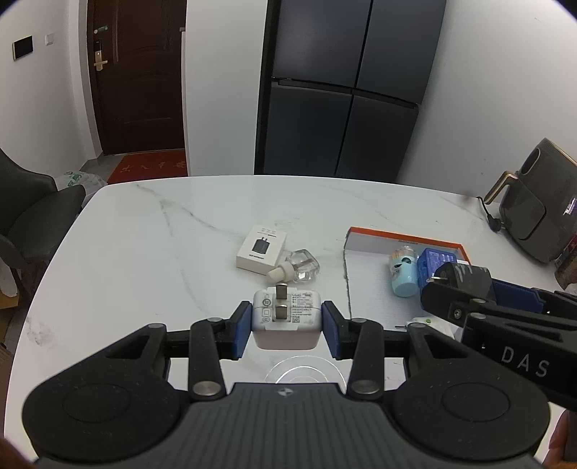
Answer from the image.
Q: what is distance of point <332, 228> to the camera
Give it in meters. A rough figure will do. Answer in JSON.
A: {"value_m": 0.48}
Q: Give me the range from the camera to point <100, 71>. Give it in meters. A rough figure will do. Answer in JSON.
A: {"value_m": 1.36}
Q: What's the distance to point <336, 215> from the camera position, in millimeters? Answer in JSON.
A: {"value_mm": 506}
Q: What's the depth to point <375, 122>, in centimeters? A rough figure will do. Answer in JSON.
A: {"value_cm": 120}
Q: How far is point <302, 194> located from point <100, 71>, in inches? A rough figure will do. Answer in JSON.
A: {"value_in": 82}
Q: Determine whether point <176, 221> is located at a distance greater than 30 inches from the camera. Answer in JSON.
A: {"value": false}
